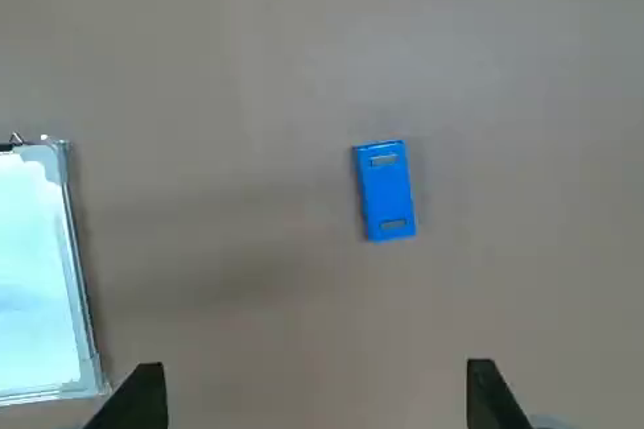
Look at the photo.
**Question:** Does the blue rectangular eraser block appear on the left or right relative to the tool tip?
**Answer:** right

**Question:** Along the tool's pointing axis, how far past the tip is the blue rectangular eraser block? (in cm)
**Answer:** approximately 40.8 cm

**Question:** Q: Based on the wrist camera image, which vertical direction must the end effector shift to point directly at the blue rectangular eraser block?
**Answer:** up

